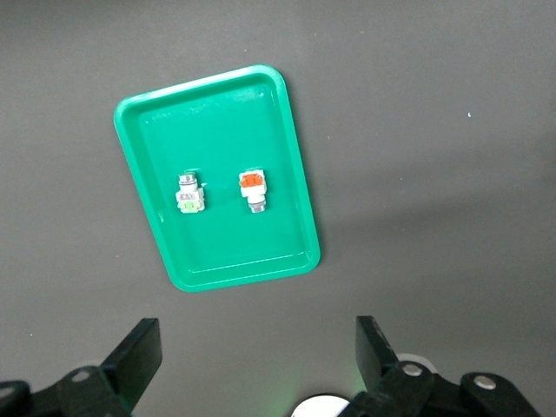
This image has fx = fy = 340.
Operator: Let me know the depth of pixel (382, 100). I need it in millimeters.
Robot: 496 mm
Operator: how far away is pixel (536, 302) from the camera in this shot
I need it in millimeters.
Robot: 585 mm
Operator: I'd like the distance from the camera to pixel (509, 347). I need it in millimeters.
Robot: 617 mm
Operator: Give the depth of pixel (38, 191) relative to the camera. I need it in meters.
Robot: 0.575 m
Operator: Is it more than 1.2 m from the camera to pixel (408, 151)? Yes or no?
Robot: no
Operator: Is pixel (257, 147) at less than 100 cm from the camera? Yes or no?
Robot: yes
